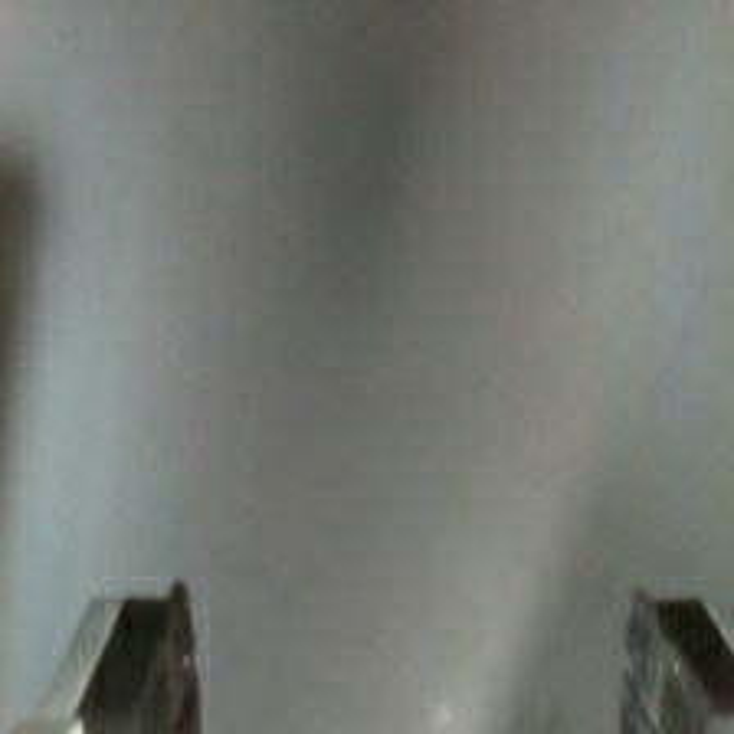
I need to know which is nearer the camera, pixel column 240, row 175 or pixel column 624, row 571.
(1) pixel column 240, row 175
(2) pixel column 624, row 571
1
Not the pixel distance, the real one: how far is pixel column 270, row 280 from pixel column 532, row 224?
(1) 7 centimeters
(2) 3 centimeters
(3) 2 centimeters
1
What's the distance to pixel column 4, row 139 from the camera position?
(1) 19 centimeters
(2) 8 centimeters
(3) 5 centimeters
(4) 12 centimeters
4
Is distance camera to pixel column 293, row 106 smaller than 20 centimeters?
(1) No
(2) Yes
2
